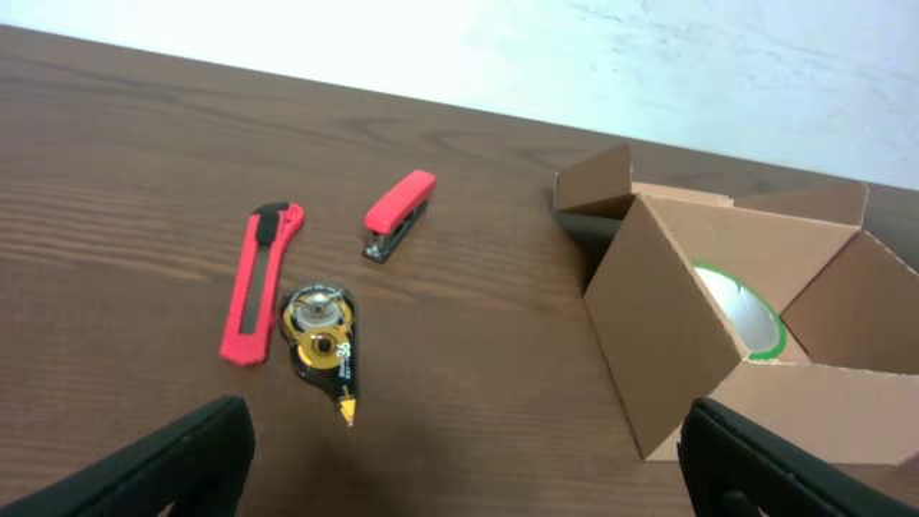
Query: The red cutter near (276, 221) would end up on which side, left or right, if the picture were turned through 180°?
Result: right
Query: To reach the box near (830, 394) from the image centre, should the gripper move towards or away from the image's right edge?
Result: towards
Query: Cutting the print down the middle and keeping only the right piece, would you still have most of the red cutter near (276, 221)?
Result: no
